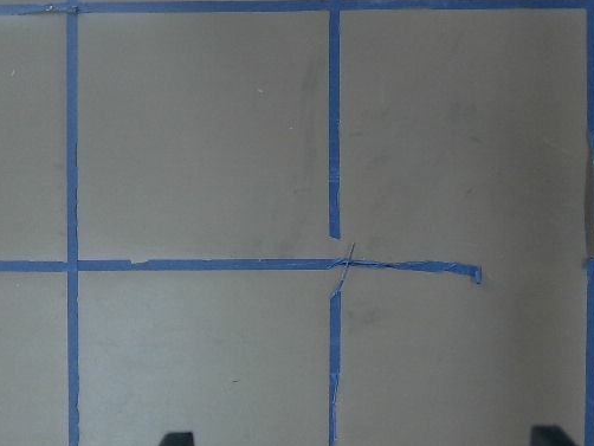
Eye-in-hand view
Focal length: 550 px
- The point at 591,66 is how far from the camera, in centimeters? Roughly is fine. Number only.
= 50
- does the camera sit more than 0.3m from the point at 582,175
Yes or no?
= yes
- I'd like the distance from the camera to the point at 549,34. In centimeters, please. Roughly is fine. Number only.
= 50
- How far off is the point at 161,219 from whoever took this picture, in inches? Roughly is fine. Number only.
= 21
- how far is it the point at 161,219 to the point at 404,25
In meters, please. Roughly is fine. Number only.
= 0.29
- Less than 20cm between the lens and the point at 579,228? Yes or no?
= no
